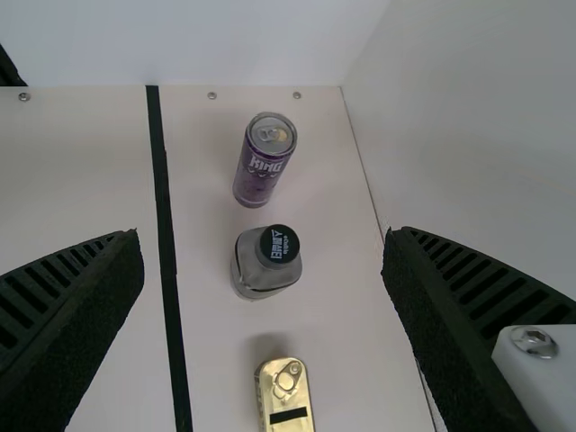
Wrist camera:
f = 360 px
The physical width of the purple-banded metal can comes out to 5.2 cm.
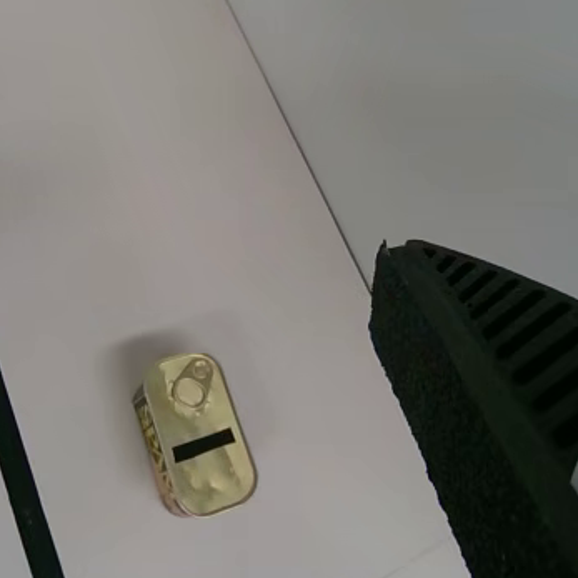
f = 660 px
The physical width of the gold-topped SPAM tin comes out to 6.1 cm.
